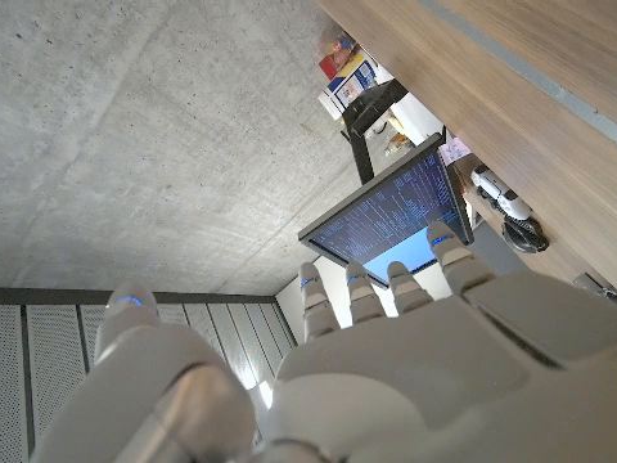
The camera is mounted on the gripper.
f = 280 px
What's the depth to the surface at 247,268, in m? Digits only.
1.970
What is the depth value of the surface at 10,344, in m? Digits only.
1.014
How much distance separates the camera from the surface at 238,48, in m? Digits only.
0.954
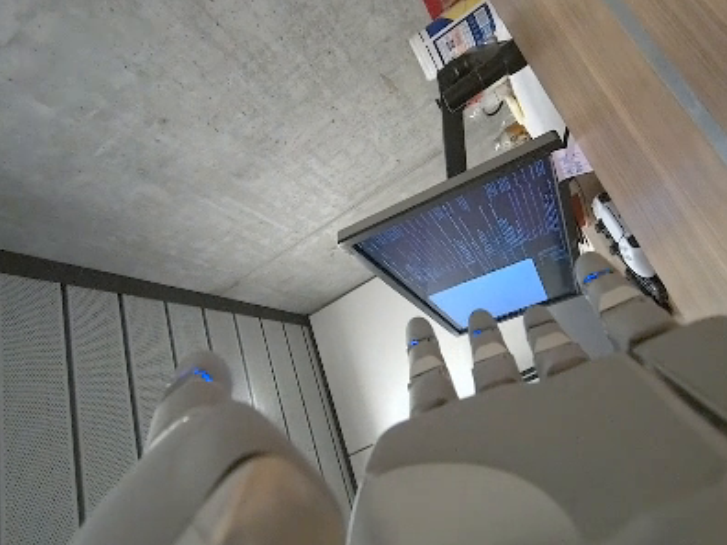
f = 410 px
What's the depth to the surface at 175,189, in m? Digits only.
1.394
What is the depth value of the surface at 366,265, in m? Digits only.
0.728
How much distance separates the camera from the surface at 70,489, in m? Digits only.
1.243
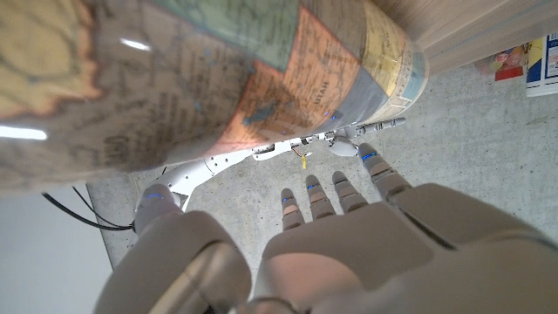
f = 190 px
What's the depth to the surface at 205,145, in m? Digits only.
0.078
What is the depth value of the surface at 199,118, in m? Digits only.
0.066
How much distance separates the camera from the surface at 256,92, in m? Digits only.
0.076
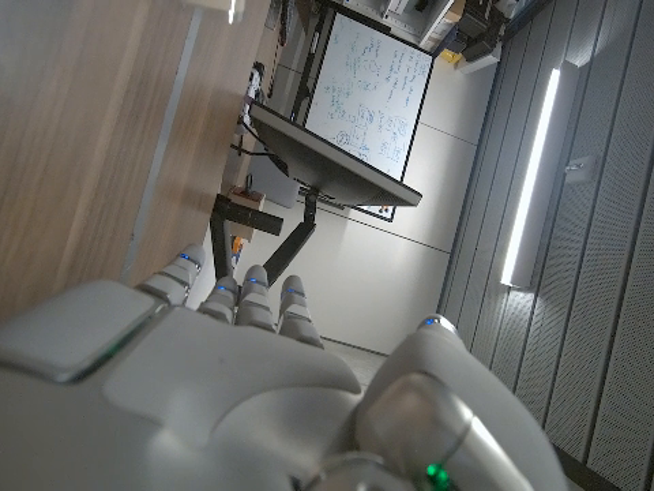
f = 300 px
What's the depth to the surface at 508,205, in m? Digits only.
1.970
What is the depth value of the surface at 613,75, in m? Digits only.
1.554
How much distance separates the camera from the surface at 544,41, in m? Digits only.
2.090
